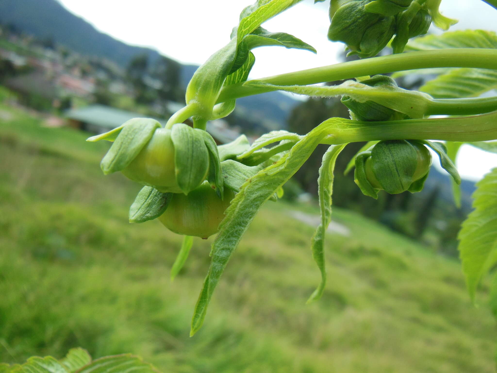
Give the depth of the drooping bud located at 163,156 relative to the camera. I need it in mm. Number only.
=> 132
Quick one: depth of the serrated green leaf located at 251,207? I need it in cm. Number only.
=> 13.3
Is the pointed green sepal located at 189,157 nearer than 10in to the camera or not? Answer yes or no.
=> Yes
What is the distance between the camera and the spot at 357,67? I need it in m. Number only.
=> 0.133
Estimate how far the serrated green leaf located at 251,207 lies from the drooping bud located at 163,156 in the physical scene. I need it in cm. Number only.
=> 3.0
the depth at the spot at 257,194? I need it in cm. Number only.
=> 13.3
